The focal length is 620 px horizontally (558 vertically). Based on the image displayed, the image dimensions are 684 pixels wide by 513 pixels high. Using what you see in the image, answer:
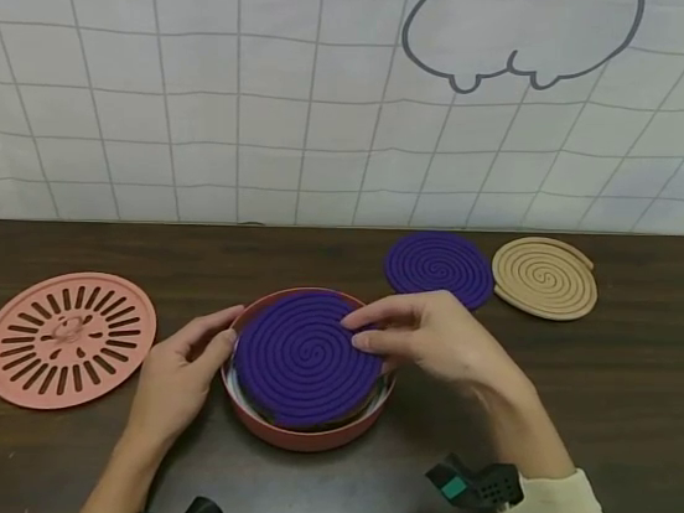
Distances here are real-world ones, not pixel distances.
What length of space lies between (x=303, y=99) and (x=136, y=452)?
36.2 cm

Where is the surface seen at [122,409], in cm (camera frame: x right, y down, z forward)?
(-20.1, 15.3, 58.0)

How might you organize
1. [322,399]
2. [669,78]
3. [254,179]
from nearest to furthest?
1. [322,399]
2. [669,78]
3. [254,179]

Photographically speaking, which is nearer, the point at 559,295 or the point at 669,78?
the point at 669,78

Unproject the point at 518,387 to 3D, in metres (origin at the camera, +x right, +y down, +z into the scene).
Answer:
(0.128, 0.104, 0.470)

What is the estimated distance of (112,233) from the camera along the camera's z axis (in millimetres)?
715

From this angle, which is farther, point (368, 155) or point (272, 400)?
point (368, 155)

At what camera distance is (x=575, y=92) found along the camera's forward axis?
1.938 feet

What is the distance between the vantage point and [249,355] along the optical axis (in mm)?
546

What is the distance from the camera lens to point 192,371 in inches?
20.82

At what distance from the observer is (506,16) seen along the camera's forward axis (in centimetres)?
50.5

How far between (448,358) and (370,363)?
0.076 m

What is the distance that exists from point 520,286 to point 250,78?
1.265ft

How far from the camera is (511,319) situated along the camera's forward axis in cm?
67.4

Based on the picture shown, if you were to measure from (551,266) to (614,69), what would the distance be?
256 mm

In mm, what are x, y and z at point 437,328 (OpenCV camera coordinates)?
(74, 60, 492)

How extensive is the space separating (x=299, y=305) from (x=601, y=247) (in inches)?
15.56

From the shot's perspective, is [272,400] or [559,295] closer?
[272,400]

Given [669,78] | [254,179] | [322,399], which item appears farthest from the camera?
[254,179]

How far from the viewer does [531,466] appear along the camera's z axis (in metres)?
0.454

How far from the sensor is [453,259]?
71.9cm

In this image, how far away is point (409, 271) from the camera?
0.700 metres

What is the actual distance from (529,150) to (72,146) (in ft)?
1.585
